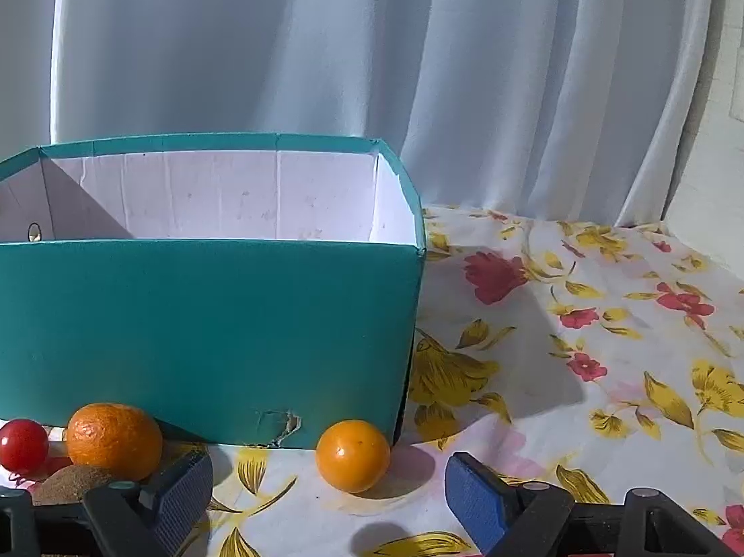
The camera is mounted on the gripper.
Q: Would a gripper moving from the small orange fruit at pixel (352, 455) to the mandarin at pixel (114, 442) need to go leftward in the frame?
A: yes
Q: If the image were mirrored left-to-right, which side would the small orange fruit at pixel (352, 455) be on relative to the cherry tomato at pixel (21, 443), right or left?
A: left
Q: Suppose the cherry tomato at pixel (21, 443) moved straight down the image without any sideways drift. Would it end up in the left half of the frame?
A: yes
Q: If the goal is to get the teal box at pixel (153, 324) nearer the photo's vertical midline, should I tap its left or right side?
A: left
